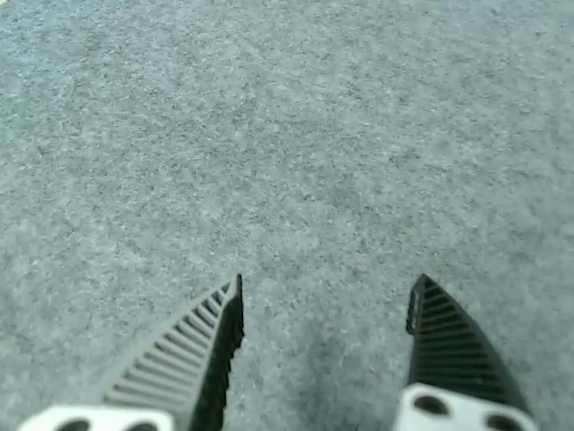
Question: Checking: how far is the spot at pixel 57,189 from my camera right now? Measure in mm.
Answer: 224 mm.

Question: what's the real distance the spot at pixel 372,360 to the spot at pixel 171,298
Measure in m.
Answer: 0.095 m.

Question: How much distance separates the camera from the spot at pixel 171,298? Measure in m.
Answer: 0.189 m.

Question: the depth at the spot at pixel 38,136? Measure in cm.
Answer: 24.6 cm.

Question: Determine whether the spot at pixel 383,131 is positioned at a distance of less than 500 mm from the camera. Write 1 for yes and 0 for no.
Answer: 1

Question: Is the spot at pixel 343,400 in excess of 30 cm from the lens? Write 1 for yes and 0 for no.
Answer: 0

